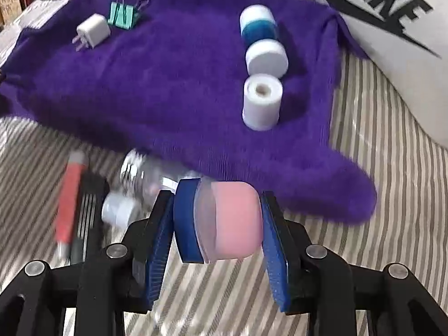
Edge to edge, the white tape roll at pixel 262,91 spans 3 centimeters.
From one end to the other, the white tape roll at pixel 262,91 is roughly 4 centimeters.
